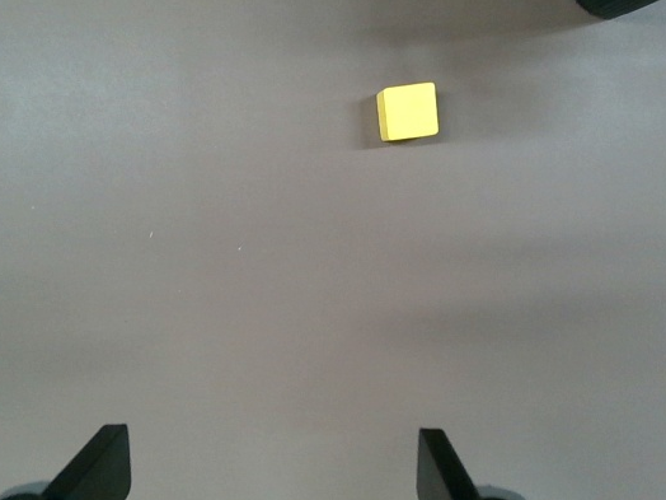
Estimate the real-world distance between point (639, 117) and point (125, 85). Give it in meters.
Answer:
approx. 0.554 m
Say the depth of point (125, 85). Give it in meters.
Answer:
approx. 0.507 m
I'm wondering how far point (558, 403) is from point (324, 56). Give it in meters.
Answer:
approx. 0.497 m
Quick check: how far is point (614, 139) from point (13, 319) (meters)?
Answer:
approx. 0.709 m
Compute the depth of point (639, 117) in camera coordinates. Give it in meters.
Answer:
approx. 0.550 m
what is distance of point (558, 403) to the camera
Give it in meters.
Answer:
approx. 0.615 m
